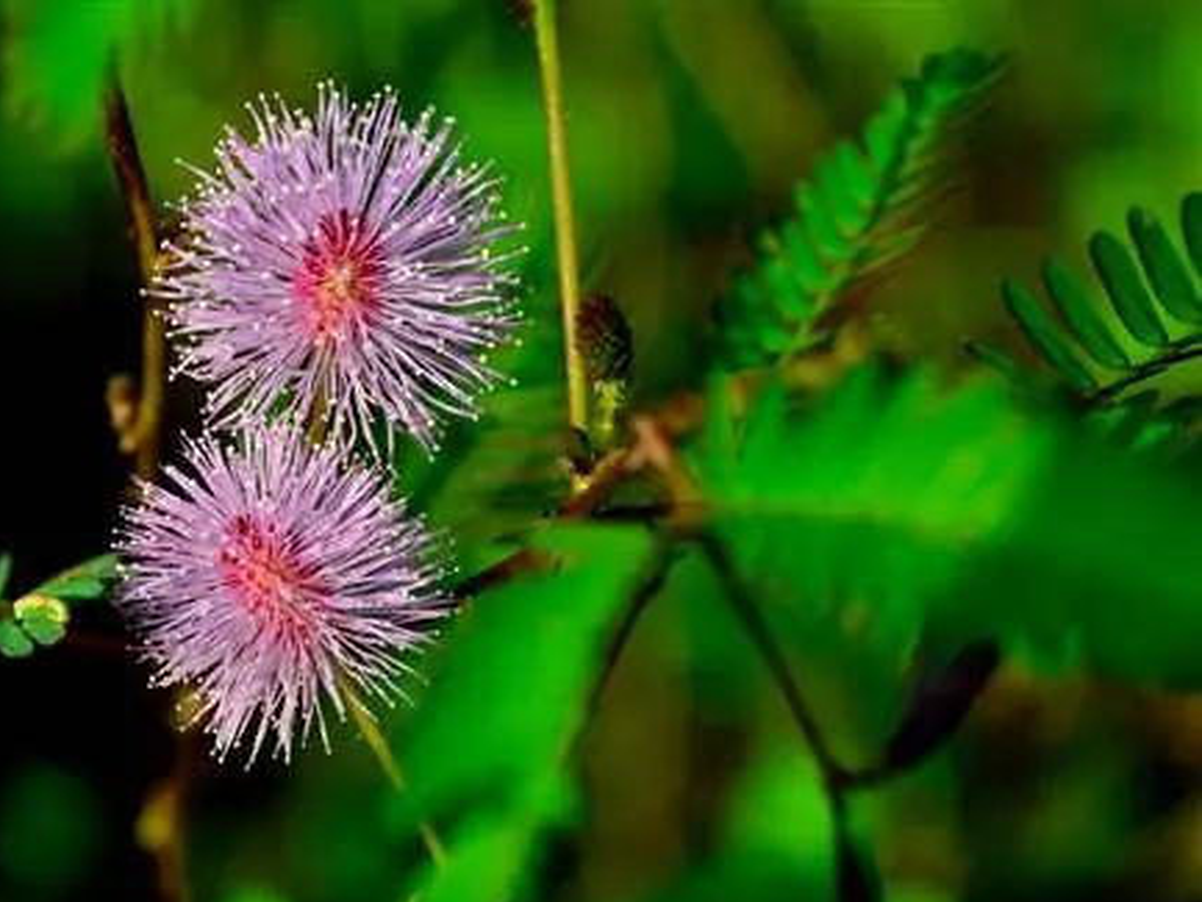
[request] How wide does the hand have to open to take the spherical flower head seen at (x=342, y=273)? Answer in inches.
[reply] That'd be about 0.7 inches.
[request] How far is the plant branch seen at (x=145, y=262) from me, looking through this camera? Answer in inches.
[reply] Close to 9.5 inches.
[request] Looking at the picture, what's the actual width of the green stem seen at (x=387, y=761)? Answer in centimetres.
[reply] 0.1 centimetres, roughly.
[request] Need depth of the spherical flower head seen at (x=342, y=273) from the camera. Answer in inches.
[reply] It's about 9.0 inches away.
